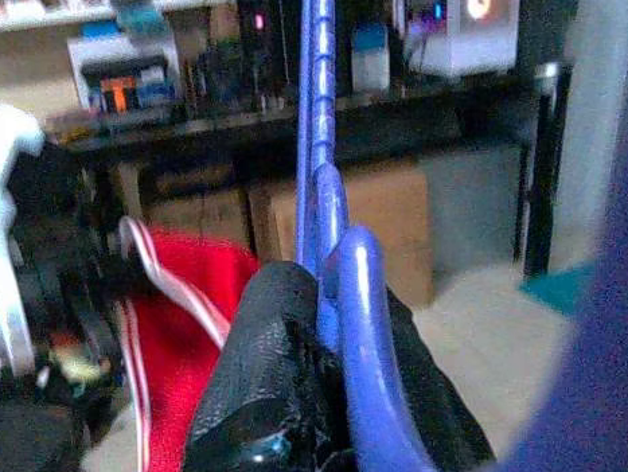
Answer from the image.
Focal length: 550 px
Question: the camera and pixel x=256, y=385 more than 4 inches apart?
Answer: No.

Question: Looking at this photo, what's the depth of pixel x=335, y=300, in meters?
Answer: 0.080

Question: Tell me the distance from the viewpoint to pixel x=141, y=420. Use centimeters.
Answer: 25.1

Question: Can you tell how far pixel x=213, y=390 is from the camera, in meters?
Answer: 0.064

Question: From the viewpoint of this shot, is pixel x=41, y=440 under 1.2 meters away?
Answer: Yes.

